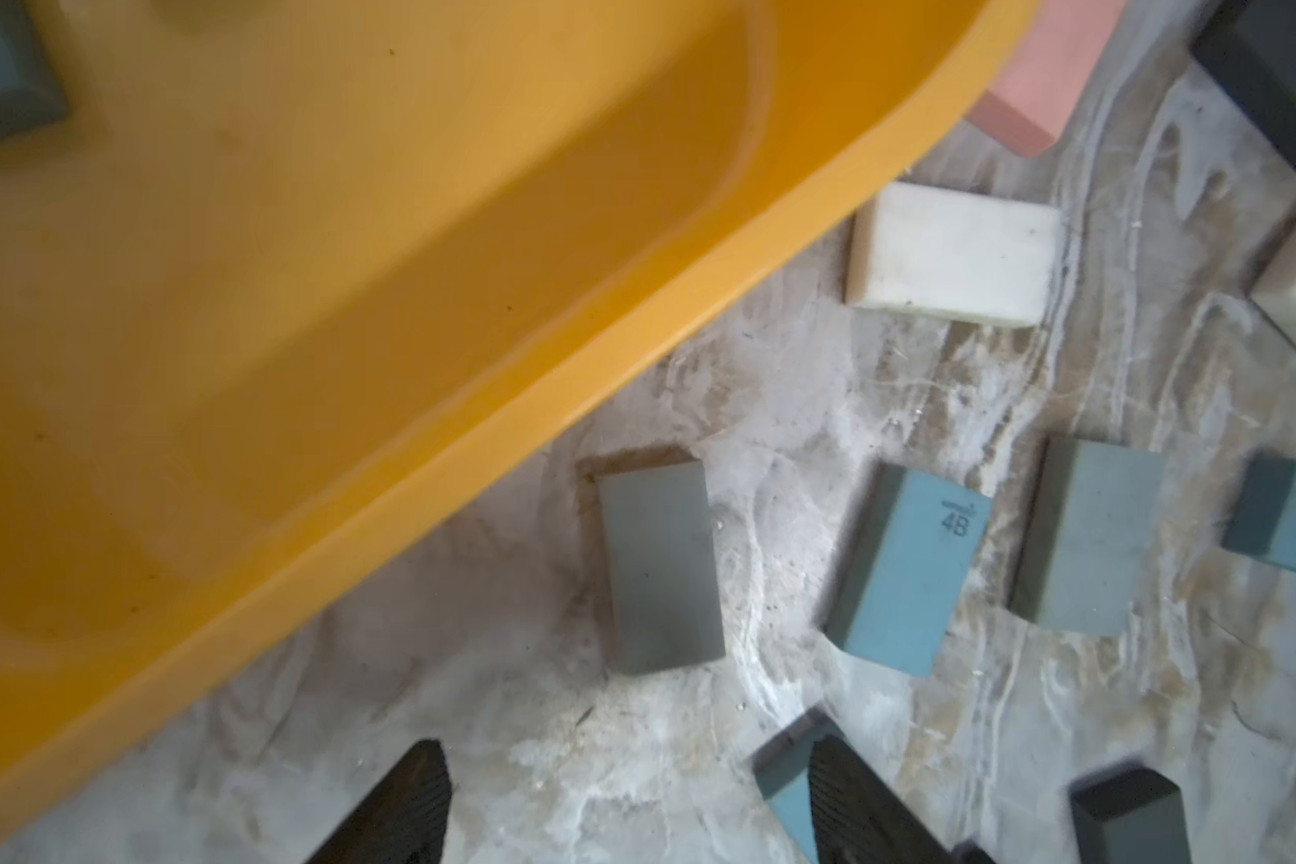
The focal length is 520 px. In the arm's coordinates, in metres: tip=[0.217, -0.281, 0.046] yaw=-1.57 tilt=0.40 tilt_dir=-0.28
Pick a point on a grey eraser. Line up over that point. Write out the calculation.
Grey eraser: at (660, 564)
Spot straight below the gripper: (614, 674)
Gap right in the picture ≈ 0.009 m
Gap up in the picture ≈ 0.028 m
Picture right, in the arm's axes = (cos(yaw), sin(yaw)) = (cos(-1.57), sin(-1.57)) = (0.001, -1.000)
Picture up, in the arm's axes = (-sin(yaw), cos(yaw)) = (1.000, 0.001)
Move = gap right * picture right + gap up * picture up = 0.009 * (0.001, -1.000) + 0.028 * (1.000, 0.001) = (0.028, -0.009) m
Target = tip + move = (0.217, -0.281) + (0.028, -0.009) = (0.245, -0.290) m
Distance to move = sqrt(0.028^2 + (-0.009)^2) = 0.029 m
Lined up to begin with (within 0.02 m)? 0.029 >= 0.02, so no
